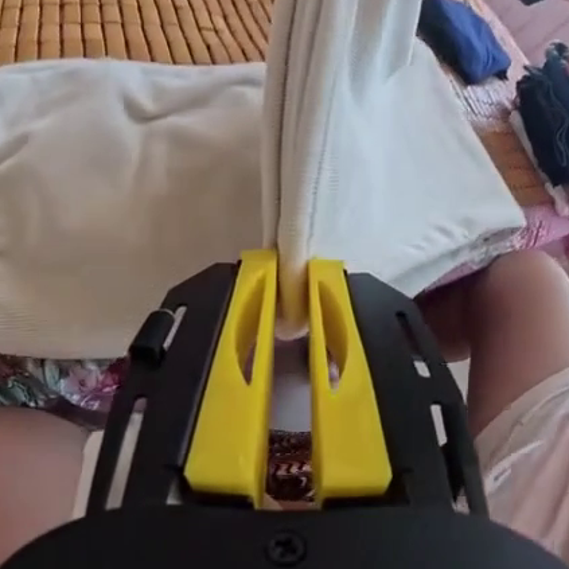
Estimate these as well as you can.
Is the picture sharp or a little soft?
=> A little soft
How far is the spot seen at (94, 198) away from point (78, 199)? Report lengths in centimeters.
=> 1.3
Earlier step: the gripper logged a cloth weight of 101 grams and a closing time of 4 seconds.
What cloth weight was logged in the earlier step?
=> 101 grams
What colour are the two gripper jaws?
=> The gripper jaws are yellow.
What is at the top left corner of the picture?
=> A woven bamboo mat
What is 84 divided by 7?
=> 84 divided by 7 is 12.
